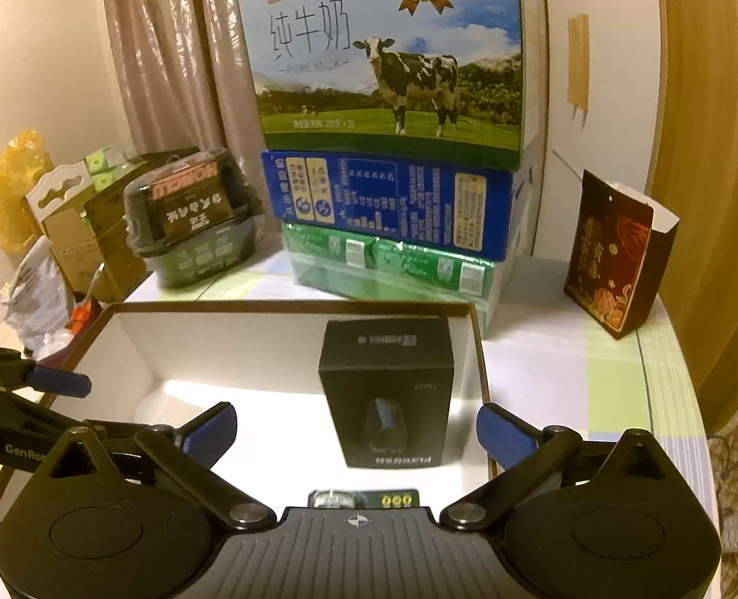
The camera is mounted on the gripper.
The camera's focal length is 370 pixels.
Q1. Which one is deeper in the image, the stacked milk cartons seen at [387, 73] or point [154, 260]?
A1. point [154, 260]

Q2. Now determine: the red-and-gold packet seen at [615, 261] or the black carton seen at [387, 394], which is farther from the camera?
A2. the red-and-gold packet

Q3. Say how far the red-and-gold packet seen at [615, 261] is from point [460, 295]. Report lengths in inches.
A3. roughly 6.9 in

Q4. Give me the depth of point [490, 292]. Report lengths in inches.
A4. roughly 13.8 in

Q5. What's the as-the-crow-flies distance from point [209, 261] to point [465, 466] in inches?
A5. roughly 17.4 in

